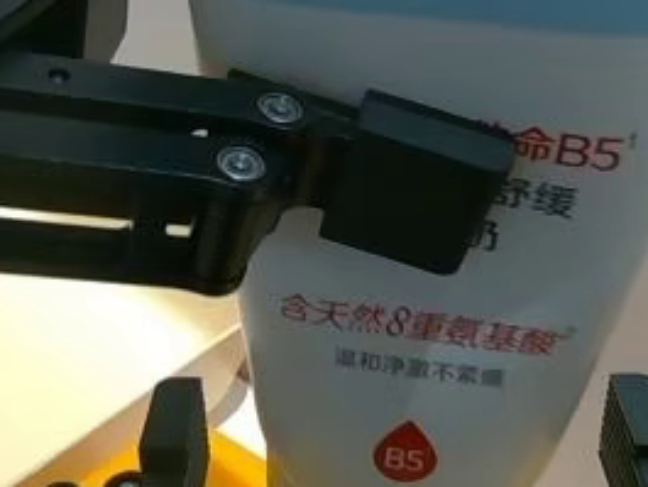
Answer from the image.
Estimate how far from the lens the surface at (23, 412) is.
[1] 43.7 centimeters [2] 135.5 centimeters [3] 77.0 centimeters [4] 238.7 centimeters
1
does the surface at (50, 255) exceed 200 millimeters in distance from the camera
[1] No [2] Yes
1
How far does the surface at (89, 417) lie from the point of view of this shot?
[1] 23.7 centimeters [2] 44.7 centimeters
2
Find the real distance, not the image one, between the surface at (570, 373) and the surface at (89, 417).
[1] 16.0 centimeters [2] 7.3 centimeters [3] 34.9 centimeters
3
